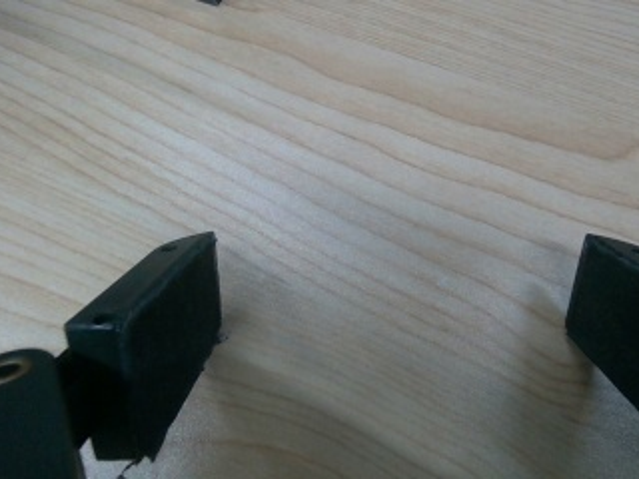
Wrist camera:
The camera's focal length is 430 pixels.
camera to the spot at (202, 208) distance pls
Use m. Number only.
0.121
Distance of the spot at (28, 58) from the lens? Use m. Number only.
0.153
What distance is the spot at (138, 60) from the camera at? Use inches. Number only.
5.9
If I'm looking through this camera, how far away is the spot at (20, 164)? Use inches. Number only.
5.2
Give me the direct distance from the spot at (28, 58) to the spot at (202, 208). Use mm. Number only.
91
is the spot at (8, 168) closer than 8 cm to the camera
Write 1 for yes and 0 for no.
0
